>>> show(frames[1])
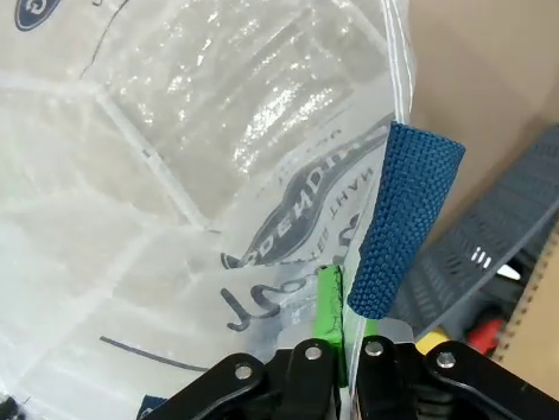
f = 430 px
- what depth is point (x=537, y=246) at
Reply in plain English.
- 14.0 inches, roughly.
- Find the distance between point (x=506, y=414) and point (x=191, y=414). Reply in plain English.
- Somewhere around 2.6 inches.
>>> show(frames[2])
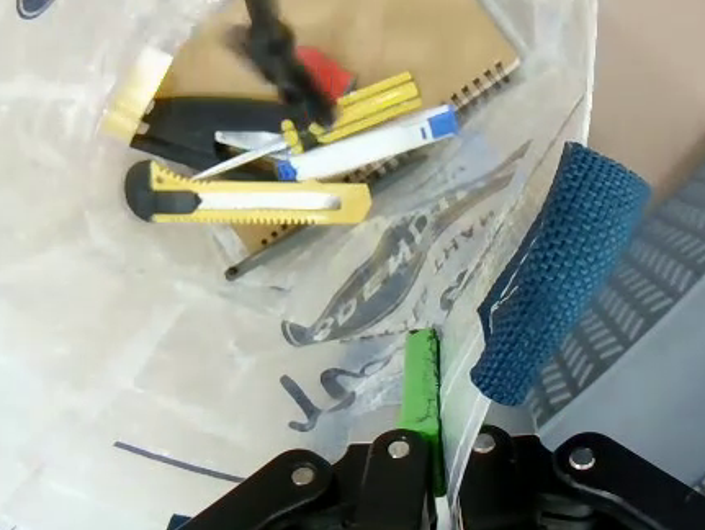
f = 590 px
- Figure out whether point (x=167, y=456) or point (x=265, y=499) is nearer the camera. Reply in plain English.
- Point (x=265, y=499), by the look of it.
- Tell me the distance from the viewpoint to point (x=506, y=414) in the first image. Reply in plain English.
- Depth: 2.9 inches.
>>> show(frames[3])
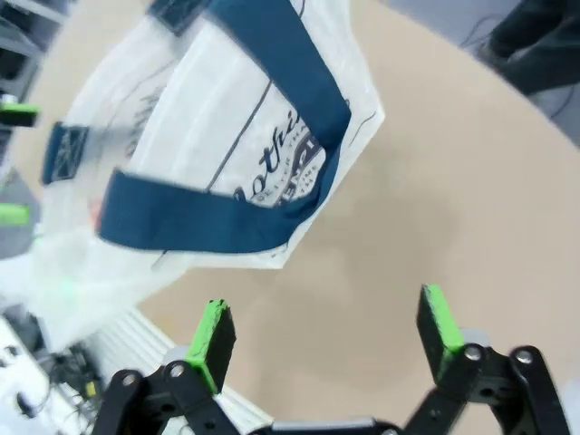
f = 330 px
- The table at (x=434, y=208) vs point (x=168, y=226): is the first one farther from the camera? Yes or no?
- Yes
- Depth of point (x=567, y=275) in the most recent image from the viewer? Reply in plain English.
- I'd say 13.5 inches.
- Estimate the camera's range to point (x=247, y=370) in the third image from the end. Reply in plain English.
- It's roughly 3.9 inches from the lens.
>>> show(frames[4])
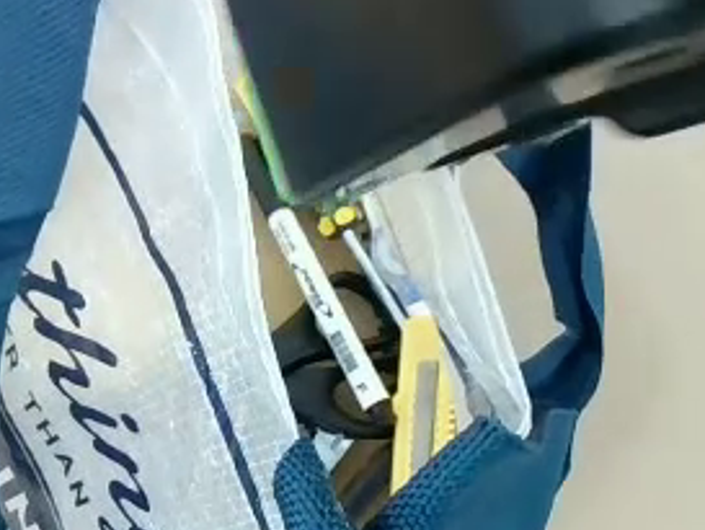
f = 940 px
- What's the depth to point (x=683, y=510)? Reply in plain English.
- It's 16.4 inches away.
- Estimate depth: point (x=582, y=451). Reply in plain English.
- Around 16.2 inches.
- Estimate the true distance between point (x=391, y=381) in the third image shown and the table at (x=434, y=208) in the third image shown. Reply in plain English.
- About 9.6 inches, straight-line.
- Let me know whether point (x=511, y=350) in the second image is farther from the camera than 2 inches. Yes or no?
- Yes
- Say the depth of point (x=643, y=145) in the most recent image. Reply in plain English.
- Close to 17.5 inches.
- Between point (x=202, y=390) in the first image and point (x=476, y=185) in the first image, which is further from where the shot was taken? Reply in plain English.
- I'd go with point (x=476, y=185) in the first image.
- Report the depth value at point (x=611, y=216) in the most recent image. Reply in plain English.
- Maybe 17.1 inches.
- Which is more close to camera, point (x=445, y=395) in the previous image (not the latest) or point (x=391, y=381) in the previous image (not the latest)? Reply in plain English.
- Point (x=445, y=395) in the previous image (not the latest), it seems.
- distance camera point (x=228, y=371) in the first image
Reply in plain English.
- Its depth is about 3.9 inches.
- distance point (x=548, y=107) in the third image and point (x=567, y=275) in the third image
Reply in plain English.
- About 43.9 inches, straight-line.
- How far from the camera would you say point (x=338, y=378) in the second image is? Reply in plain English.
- Around 7.4 inches.
